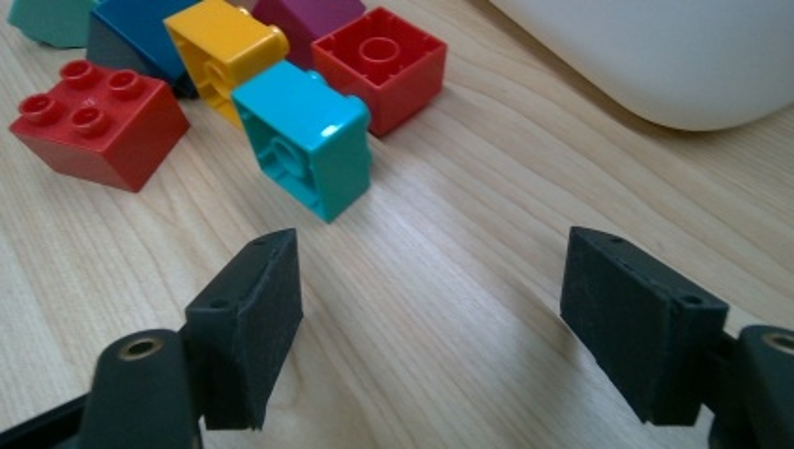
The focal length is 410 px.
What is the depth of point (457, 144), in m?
0.138
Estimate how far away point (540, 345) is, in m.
0.103
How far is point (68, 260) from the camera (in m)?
0.113
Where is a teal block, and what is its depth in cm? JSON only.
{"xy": [304, 122], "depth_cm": 9.9}
